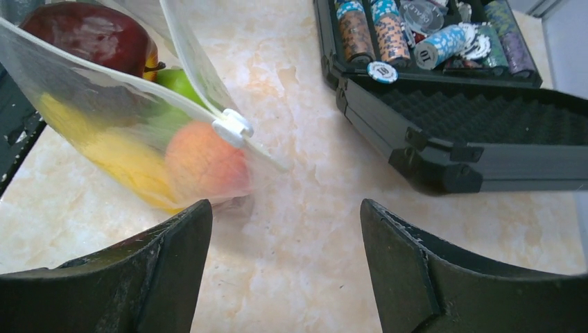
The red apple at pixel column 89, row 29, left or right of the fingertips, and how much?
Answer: 123 millimetres to the left.
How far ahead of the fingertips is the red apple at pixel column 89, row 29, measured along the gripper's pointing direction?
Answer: Close to 104 millimetres.
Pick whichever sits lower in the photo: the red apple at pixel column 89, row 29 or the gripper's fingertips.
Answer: The gripper's fingertips are lower in the photo.
